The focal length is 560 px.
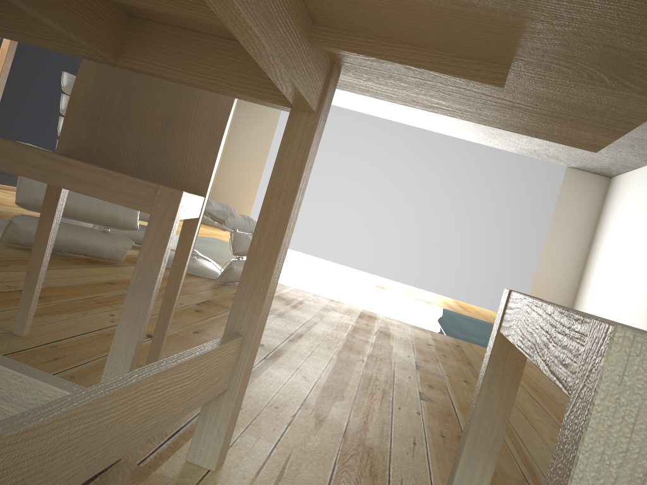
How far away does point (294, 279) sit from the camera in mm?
4493

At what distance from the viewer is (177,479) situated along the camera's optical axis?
884 mm

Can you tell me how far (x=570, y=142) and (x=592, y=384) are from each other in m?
0.80

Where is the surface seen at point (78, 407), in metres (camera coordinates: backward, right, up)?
(-0.49, -0.22, -0.16)

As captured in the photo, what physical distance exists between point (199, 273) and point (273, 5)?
2647 mm

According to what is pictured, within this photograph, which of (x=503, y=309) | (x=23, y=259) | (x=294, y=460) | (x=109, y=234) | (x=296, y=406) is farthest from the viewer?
(x=109, y=234)

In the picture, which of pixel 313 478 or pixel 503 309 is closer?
pixel 503 309

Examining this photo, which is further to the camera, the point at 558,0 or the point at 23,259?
the point at 23,259

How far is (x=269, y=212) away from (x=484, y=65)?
1.36ft

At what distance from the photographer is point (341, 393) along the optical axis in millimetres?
1644

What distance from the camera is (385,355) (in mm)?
2419

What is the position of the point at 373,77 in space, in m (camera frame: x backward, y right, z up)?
(-0.96, 0.09, 0.26)

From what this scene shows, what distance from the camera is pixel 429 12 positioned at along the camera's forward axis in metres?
0.65

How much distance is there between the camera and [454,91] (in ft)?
2.99

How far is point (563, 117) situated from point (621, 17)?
354 millimetres

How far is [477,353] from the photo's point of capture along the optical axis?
3346 mm

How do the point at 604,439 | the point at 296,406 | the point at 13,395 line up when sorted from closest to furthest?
the point at 604,439
the point at 13,395
the point at 296,406

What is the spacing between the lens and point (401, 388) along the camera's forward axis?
1.93 metres

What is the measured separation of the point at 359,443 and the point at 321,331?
1.26 m

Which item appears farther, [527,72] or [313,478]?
[313,478]

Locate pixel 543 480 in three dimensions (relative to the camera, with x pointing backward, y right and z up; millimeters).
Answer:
(-1398, 548, -637)

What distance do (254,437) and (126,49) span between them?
2.60ft

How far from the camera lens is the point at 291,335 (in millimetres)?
2270
